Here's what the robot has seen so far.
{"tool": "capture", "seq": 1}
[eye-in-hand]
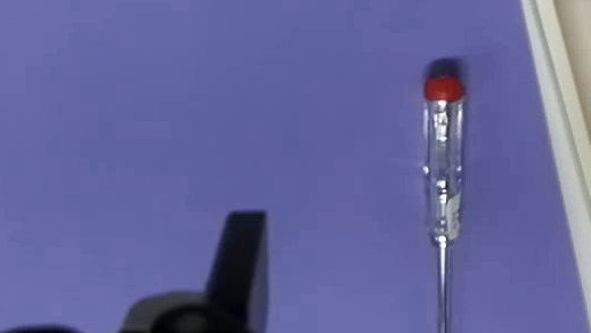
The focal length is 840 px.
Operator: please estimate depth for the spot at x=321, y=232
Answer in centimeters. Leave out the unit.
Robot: 36.6
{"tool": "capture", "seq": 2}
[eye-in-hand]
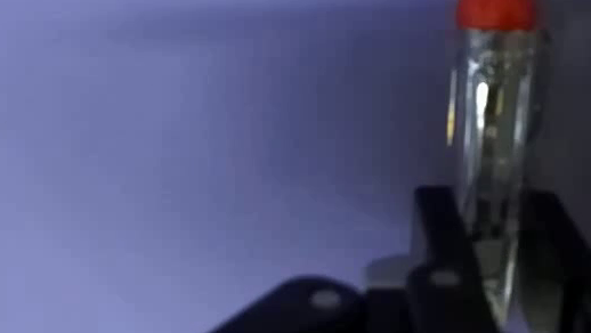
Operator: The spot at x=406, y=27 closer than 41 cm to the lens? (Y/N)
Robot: Y.
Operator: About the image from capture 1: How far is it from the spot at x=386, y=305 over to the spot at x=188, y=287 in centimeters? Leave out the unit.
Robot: 8.9
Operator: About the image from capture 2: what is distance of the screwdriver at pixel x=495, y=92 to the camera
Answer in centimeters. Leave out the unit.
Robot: 16.2
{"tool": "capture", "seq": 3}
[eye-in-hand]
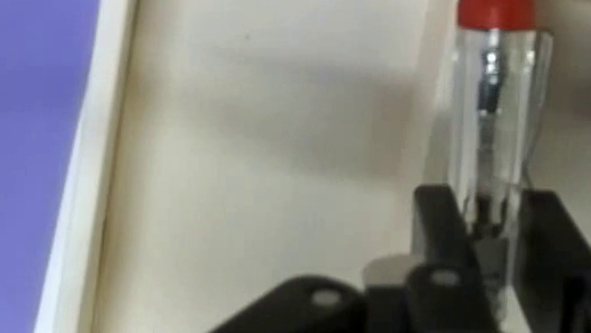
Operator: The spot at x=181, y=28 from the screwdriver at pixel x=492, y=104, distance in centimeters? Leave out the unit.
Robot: 9.4
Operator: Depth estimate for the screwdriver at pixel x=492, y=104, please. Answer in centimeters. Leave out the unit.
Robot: 16.3
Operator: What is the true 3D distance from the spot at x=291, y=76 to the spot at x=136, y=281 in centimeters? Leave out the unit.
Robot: 7.0
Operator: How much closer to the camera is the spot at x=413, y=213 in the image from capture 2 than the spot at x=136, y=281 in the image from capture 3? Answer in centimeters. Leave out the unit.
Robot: 6.2
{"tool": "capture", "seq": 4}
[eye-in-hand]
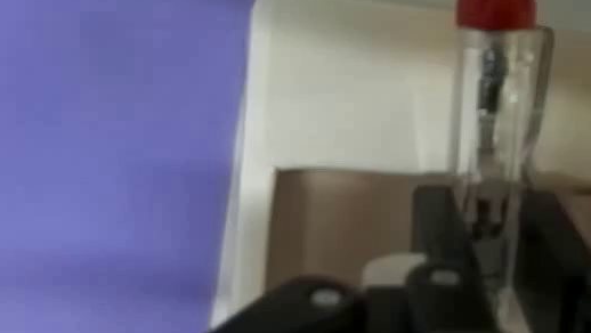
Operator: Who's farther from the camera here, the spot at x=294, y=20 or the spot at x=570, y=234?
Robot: spot at x=294, y=20
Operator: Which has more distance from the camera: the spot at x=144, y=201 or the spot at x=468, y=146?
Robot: spot at x=144, y=201
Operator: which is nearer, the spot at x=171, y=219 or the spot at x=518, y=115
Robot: spot at x=518, y=115
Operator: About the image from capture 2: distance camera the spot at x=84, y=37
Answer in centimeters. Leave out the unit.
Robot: 17.8
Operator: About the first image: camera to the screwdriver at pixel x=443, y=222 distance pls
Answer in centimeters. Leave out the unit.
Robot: 35.4
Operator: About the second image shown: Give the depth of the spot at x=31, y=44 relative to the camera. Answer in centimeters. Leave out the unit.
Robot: 18.0
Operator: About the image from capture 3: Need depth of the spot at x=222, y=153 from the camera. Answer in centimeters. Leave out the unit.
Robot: 23.1
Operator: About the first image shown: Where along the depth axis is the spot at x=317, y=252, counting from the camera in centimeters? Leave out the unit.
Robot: 37.0
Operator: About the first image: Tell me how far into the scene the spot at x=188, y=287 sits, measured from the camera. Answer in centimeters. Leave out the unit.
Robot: 37.7
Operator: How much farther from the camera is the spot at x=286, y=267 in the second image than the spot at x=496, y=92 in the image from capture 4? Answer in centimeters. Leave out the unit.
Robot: 2.6
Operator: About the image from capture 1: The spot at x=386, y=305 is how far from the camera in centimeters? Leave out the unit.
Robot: 37.7
